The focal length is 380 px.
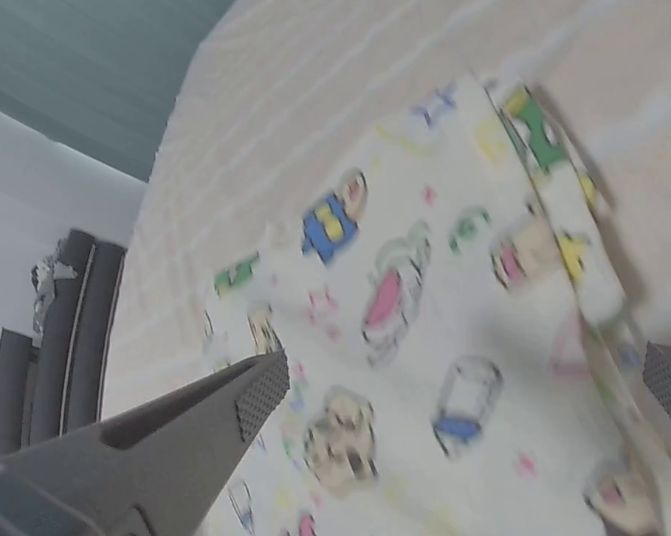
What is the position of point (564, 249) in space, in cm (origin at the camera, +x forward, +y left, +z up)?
(12.8, -8.5, 0.4)

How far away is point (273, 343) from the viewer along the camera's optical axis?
24.9 centimetres

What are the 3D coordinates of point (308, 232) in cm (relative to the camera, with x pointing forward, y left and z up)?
(24.3, 1.7, 2.1)

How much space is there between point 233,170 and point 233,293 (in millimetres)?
241

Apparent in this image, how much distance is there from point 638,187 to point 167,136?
117.4 centimetres

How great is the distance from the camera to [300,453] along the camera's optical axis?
20.9 centimetres

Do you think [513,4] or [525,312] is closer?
[525,312]

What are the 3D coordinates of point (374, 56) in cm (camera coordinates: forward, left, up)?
(30.4, -2.7, 18.4)

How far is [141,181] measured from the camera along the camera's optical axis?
241.7cm

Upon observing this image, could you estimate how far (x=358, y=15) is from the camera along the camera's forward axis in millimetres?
359

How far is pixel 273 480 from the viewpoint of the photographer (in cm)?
22.2

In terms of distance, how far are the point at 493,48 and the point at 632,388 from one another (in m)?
0.20

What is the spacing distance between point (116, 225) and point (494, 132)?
255.5cm

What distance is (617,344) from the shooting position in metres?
0.11

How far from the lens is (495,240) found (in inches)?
5.88

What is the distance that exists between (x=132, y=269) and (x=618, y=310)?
91.2cm

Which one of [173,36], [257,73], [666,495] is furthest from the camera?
[173,36]

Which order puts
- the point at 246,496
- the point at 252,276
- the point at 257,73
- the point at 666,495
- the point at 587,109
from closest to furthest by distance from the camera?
the point at 666,495 → the point at 587,109 → the point at 246,496 → the point at 252,276 → the point at 257,73

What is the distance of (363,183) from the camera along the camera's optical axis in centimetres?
21.3

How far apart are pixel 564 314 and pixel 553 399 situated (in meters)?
0.03

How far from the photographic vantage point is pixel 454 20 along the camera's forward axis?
0.23 metres

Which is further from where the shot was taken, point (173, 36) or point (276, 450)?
point (173, 36)

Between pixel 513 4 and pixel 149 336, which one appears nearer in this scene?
pixel 513 4
